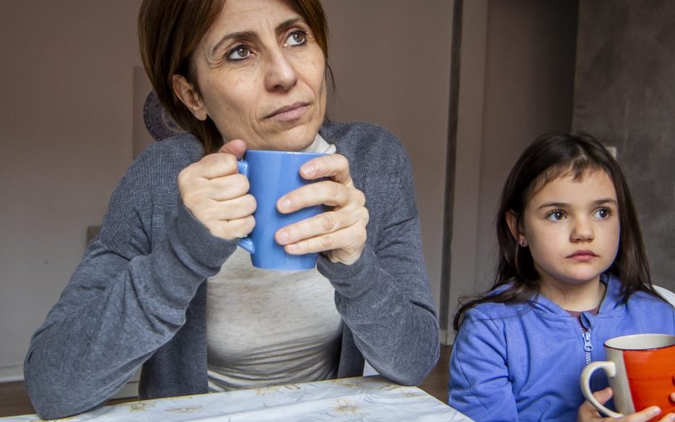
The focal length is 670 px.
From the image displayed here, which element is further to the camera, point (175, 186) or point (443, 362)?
point (443, 362)

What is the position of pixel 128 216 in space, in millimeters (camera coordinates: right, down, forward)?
(-301, 9, 976)

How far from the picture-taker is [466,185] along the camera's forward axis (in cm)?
417

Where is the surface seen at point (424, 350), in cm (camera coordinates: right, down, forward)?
(11, 18, 84)

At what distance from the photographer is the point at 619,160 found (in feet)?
9.08

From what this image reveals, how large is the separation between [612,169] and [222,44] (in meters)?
0.73

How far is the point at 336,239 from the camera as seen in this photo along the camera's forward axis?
0.67 metres

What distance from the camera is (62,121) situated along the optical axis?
10.9ft

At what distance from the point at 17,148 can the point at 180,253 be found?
2.93 meters

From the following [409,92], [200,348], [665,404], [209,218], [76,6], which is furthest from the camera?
[409,92]

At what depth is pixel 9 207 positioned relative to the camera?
3.28m

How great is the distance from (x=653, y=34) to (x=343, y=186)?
7.97 feet

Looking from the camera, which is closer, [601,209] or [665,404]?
[665,404]

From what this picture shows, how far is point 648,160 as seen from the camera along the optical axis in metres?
2.65

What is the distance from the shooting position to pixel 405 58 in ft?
13.3

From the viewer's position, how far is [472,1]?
4062 mm

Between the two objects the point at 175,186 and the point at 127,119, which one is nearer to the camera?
the point at 175,186

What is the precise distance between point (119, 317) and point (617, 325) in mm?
800

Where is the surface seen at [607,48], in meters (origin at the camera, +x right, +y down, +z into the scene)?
(1.17, -0.70, 2.85)

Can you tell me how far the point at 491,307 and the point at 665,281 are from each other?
1821mm

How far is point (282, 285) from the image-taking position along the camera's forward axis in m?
1.06

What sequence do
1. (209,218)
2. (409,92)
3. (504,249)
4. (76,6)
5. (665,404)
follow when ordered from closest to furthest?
(209,218) < (665,404) < (504,249) < (76,6) < (409,92)

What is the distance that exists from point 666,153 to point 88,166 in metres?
2.66
